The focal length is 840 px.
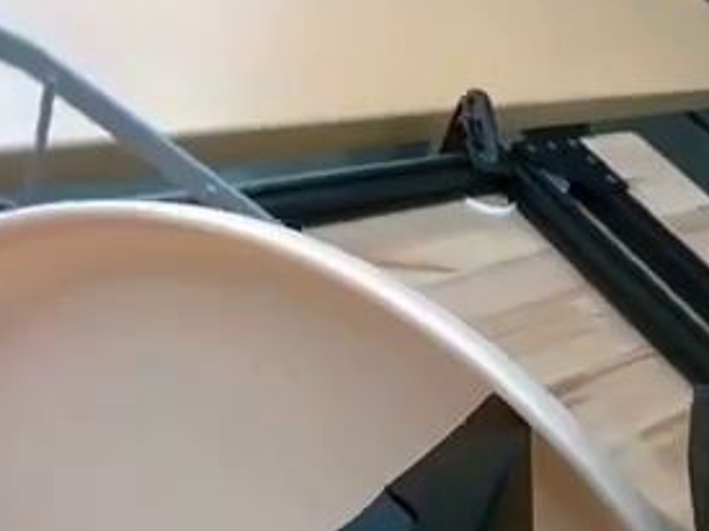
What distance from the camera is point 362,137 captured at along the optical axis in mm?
581

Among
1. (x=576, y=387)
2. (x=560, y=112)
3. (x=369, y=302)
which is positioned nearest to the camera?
(x=369, y=302)

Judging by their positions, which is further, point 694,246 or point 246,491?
point 694,246

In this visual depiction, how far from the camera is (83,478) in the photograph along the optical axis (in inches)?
6.27

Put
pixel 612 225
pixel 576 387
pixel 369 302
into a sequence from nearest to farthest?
pixel 369 302, pixel 576 387, pixel 612 225

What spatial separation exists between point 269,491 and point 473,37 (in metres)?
0.65

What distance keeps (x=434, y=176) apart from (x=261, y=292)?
376 mm

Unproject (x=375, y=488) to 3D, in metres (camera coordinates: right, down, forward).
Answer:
(0.004, 0.035, 0.133)

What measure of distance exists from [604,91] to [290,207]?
0.39 metres

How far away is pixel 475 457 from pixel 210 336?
0.07m

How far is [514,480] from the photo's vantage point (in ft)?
0.25

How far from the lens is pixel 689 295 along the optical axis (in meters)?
0.48

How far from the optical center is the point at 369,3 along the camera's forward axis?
0.72m

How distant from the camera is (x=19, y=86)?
19.65 inches

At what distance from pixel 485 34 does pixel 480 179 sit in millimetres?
278

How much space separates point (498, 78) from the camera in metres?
0.68

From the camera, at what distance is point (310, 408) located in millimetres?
137

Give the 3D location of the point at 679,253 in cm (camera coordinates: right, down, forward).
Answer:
(20.5, -0.8, 50.1)

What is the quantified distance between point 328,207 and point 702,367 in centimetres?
22.3

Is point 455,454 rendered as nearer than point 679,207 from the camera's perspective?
Yes

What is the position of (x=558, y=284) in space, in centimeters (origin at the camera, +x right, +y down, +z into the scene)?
(12.0, 1.1, 47.7)

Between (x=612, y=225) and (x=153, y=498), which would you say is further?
(x=612, y=225)

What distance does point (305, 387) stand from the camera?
137 mm
